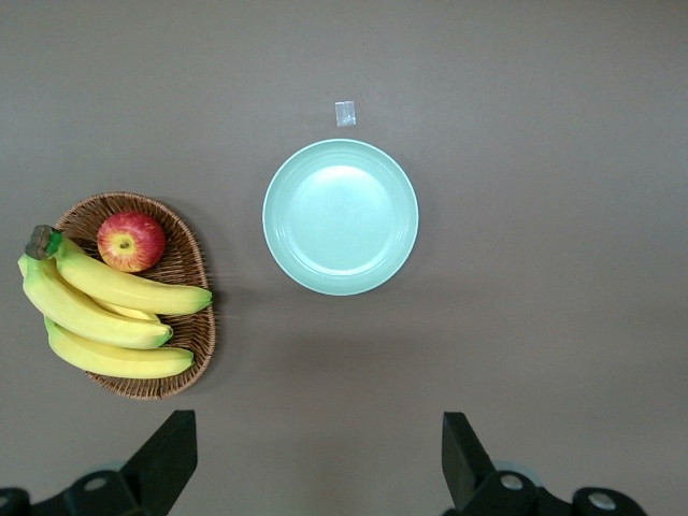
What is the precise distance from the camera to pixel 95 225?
53.3 centimetres

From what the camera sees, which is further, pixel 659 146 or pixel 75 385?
pixel 75 385

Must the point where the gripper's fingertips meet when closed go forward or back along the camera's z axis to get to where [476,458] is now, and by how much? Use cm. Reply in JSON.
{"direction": "back", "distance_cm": 4.8}

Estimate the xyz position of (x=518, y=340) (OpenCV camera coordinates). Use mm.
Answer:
(238, 108, 577)

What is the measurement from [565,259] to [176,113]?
547mm

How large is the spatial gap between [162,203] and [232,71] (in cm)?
19.4

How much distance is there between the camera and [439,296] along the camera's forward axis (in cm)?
56.8

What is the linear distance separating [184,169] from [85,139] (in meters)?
0.135

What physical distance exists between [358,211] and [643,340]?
435 mm

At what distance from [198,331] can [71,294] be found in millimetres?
156

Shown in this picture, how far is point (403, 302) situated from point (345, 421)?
19.6cm

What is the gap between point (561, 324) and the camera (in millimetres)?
572

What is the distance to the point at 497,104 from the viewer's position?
52.5 centimetres

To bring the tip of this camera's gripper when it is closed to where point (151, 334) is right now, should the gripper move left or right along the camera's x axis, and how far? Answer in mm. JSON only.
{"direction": "left", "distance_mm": 231}

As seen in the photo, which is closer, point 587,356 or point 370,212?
point 370,212

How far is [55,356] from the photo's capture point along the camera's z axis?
0.594 metres

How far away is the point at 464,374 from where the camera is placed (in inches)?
23.11

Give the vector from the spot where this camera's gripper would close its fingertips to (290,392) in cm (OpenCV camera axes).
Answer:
(-7.1, 12.4, 43.2)

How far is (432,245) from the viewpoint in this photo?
21.92 inches

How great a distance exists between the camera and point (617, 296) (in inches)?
22.20

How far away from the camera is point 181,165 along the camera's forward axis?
545 millimetres

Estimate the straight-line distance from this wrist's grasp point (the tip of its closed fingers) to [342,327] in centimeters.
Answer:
41.5

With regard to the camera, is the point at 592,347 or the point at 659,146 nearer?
the point at 659,146

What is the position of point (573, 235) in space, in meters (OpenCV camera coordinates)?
(0.301, -0.036, 0.551)

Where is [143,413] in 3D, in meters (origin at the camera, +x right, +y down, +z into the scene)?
(-0.299, 0.221, 0.606)
